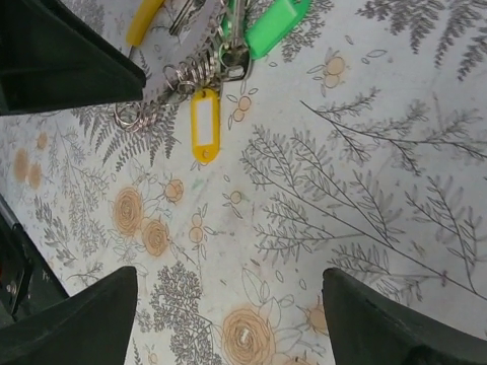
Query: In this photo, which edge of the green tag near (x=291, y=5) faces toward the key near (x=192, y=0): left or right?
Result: left
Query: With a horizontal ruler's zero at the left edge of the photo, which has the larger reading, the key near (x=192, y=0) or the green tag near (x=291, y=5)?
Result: the green tag
